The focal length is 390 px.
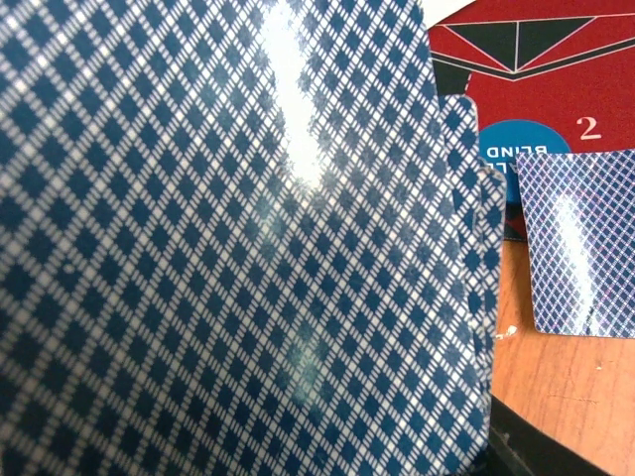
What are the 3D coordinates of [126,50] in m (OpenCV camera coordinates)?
(-0.024, -0.024, 0.049)

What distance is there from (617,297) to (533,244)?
0.122ft

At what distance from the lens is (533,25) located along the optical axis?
22.7 cm

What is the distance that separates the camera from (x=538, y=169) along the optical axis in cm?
18.1

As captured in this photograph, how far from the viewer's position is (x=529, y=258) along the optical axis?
0.550 ft

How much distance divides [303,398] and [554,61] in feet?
0.79

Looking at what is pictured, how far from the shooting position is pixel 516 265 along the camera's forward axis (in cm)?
17.5

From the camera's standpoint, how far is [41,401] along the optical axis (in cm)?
4.5

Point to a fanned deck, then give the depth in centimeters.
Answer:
(248, 248), 5.5 centimeters

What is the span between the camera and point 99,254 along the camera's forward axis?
1.91 inches

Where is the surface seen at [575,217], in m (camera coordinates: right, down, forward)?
(0.116, -0.010, 0.170)

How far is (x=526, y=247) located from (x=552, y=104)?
0.274ft

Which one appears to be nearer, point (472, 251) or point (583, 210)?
point (472, 251)

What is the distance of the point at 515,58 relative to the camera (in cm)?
22.0

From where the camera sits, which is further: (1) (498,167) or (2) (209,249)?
(1) (498,167)

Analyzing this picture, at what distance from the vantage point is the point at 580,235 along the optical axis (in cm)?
16.7

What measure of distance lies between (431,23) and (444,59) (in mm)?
34

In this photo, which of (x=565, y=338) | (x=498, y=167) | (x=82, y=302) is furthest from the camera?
(x=498, y=167)
